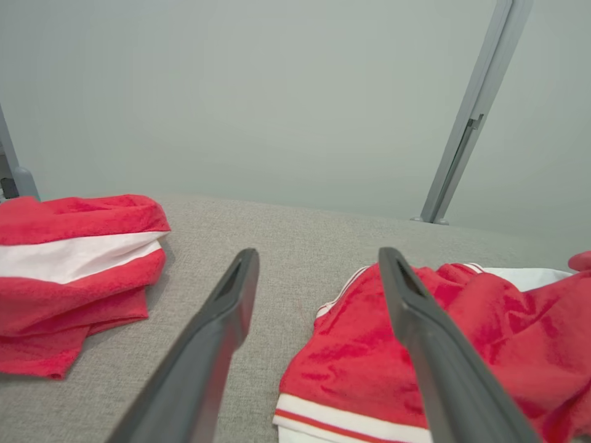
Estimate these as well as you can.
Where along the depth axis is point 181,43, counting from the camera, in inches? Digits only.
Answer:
23.1
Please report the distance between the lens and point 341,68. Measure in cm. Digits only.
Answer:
59.0
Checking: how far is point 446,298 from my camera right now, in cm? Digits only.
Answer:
23.6
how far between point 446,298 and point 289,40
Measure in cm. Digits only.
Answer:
54.4
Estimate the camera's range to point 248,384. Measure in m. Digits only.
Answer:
0.199
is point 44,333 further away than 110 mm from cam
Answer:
yes
